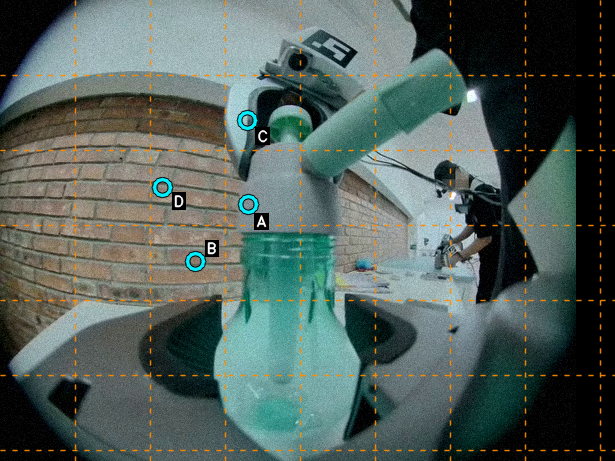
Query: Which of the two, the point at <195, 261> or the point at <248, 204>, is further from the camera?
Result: the point at <195, 261>
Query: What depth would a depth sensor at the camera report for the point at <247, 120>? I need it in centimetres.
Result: ~8.0 centimeters
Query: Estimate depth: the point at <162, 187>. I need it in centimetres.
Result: ~30.9 centimeters
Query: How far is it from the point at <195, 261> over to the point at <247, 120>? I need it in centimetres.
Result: ~40.9 centimeters
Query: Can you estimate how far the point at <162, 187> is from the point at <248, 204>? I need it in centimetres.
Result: ~41.8 centimeters
